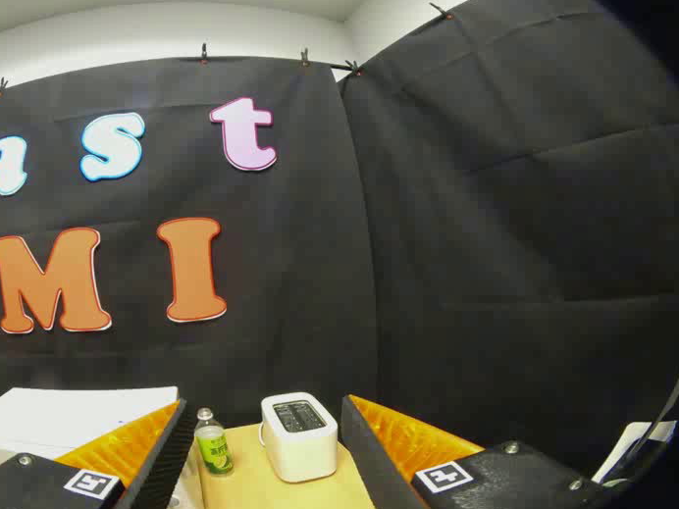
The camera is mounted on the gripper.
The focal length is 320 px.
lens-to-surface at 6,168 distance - 46 centimeters
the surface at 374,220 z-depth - 106 centimeters
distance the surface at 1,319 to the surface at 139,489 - 93 centimeters
